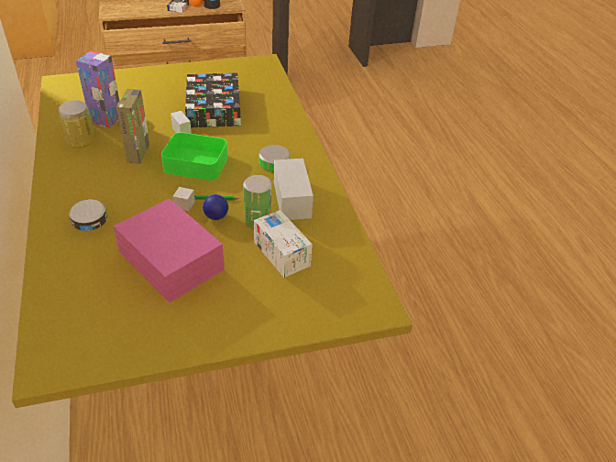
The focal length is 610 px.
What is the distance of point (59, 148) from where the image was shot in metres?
1.678

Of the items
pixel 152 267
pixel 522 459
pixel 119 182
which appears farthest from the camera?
pixel 522 459

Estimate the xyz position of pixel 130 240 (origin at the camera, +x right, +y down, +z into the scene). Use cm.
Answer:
(-38.5, 2.1, 130.3)

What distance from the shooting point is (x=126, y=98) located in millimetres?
1555

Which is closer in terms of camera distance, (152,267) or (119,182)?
(152,267)

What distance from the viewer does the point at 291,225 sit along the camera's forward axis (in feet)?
4.524

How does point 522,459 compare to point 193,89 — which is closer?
point 193,89

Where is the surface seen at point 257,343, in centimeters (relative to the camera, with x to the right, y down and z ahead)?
(-10.3, 22.6, 122.1)

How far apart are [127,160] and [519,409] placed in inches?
59.50

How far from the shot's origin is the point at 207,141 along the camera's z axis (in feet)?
5.479

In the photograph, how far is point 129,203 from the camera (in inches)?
59.70

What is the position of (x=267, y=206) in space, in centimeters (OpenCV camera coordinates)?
(-9.7, -5.7, 142.7)

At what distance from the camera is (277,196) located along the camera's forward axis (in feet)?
5.075

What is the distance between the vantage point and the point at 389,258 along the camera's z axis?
8.504 ft

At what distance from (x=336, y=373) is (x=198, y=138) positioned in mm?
986

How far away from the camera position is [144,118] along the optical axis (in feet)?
5.382

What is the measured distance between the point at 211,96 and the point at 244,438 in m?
1.083

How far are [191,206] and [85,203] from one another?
254 millimetres

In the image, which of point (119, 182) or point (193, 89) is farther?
point (193, 89)

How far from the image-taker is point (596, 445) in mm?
2004

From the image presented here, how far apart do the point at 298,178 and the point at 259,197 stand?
0.491 ft

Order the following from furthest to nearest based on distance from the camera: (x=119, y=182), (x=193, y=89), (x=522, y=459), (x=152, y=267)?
(x=522, y=459)
(x=193, y=89)
(x=119, y=182)
(x=152, y=267)

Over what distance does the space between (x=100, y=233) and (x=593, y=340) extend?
6.048ft
